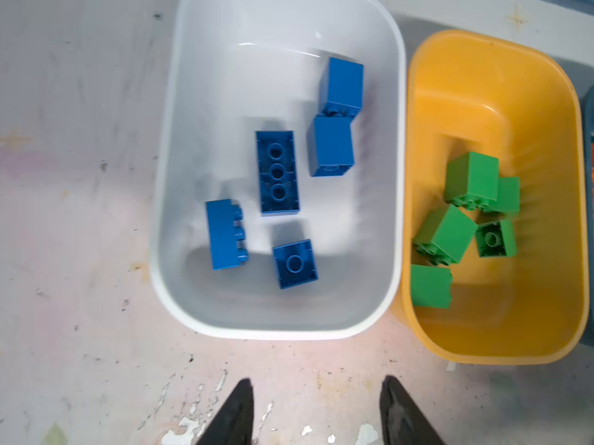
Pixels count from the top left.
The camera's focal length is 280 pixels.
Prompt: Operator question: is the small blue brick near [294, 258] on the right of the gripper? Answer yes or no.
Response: no

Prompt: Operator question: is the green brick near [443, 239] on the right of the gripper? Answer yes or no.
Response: yes

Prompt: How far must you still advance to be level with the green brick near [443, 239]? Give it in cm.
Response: about 14.2 cm

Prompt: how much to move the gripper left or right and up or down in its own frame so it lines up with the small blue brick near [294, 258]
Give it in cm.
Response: 1.6 cm left, 3.6 cm down

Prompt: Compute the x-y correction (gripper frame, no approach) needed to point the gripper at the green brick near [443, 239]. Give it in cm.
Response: 10.9 cm right, 2.9 cm down

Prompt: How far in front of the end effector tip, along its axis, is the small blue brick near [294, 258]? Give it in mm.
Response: about 128 mm

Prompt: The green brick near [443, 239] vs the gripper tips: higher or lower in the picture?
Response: higher

